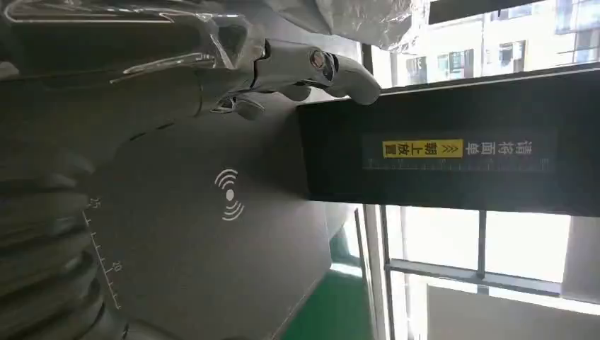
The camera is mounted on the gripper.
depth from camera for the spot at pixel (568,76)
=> 295 mm
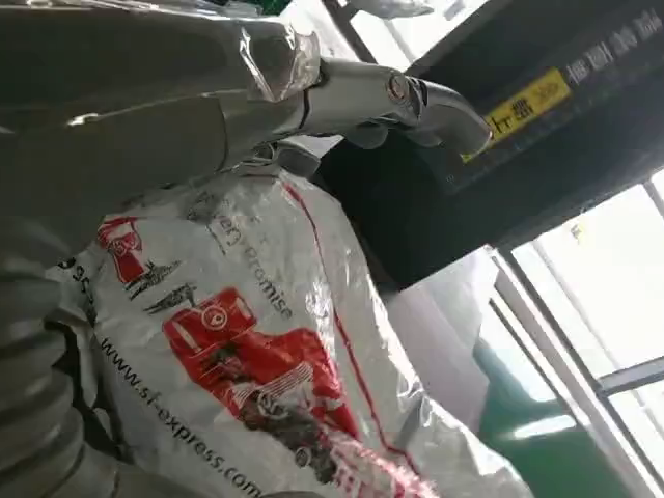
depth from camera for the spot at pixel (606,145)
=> 311 mm
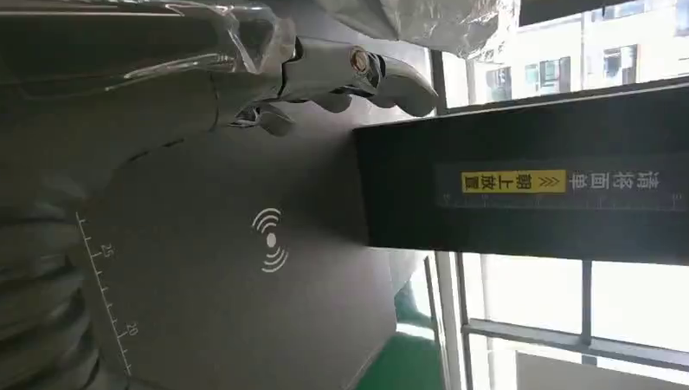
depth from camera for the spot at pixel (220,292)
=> 271 mm
